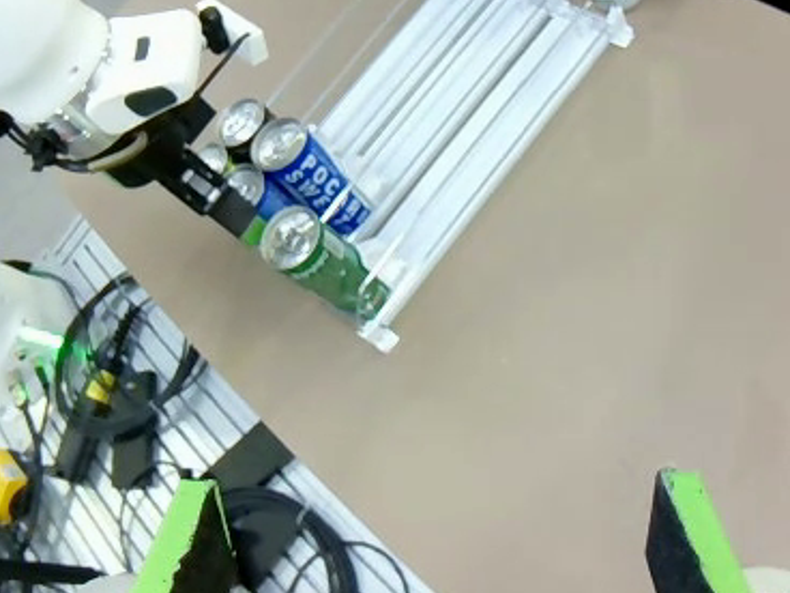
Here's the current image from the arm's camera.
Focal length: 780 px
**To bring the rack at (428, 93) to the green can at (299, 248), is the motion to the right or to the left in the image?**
left

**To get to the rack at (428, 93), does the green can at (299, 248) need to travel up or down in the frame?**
up

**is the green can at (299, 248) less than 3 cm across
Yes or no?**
no

